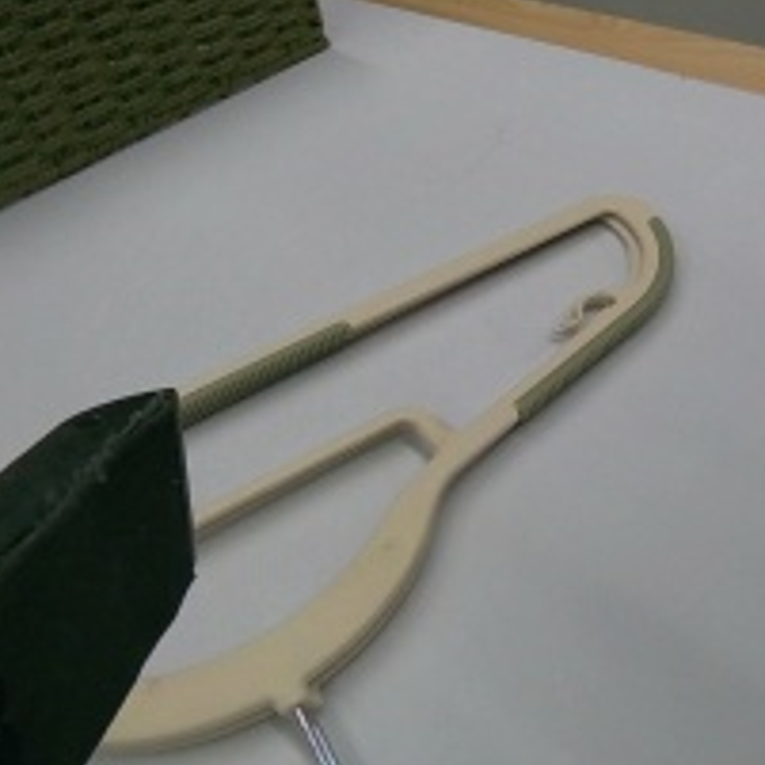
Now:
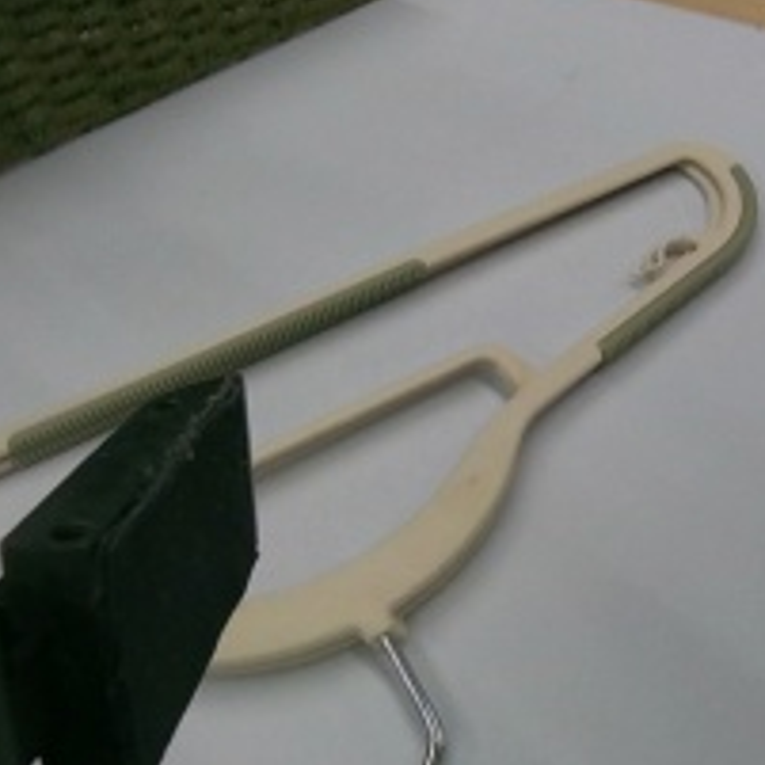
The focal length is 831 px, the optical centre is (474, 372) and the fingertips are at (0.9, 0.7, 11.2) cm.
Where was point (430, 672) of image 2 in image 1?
[345, 741]
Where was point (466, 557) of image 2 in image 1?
[382, 623]
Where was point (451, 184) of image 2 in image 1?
[380, 243]
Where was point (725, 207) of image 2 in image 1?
[644, 260]
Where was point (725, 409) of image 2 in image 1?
[638, 464]
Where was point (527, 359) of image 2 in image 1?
[446, 420]
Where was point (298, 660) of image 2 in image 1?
[214, 734]
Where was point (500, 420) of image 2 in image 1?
[419, 482]
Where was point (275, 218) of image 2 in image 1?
[209, 281]
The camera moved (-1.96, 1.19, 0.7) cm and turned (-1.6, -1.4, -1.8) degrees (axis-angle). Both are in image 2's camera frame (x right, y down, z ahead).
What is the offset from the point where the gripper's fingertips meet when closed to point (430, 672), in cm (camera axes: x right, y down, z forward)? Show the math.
Match in image 1: (345, 741)
Lens distortion: small
With the camera's turn undone = (345, 741) rotated by (1.6, 1.4, 1.8) degrees = (356, 708)
Parallax in x = 356 - 430 = -74 px
Pixels from centre = 356 - 474 = -118 px
Depth = (focal length · move right - pixels from centre · move ahead) / parallax = (831 · (-1.96) - (-118) · 0.7) / (-74) = (-1628.76 - (-82.6)) / (-74) = -1546.16 / (-74) = 20.9 cm
Right of the camera = (x - centre x) · depth / focal length = (430 - 474) · 20.9 / 831 = -1.1 cm
Down from the camera = (y - centre y) · depth / focal length = (672 - 372) · 20.9 / 831 = 7.5 cm
From the fingertips = (right, down, depth) - fingertips = (-1.1, 7.5, 20.9) - (0.9, 0.7, 11.2) = (-2.0, 6.8, 9.7) cm
Is that point where the fingertips would close? no
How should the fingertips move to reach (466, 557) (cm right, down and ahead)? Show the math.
Match in image 1: (382, 623)
Lens distortion: small
With the camera's turn undone = (382, 623) rotated by (1.6, 1.4, 1.8) degrees = (396, 595)
Parallax in x = 396 - 466 = -70 px
Pixels from centre = 396 - 474 = -78 px
Depth = (focal length · move right - pixels from centre · move ahead) / parallax = (831 · (-1.96) - (-78) · 0.7) / (-70) = (-1628.76 - (-54.6)) / (-70) = -1574.16 / (-70) = 22.5 cm
Right of the camera = (x - centre x) · depth / focal length = (466 - 474) · 22.5 / 831 = -0.2 cm
Down from the camera = (y - centre y) · depth / focal length = (557 - 372) · 22.5 / 831 = 5.0 cm
From the fingertips = (right, down, depth) - fingertips = (-0.2, 5.0, 22.5) - (0.9, 0.7, 11.2) = (-1.1, 4.3, 11.3) cm
Is that point where the fingertips would close? no
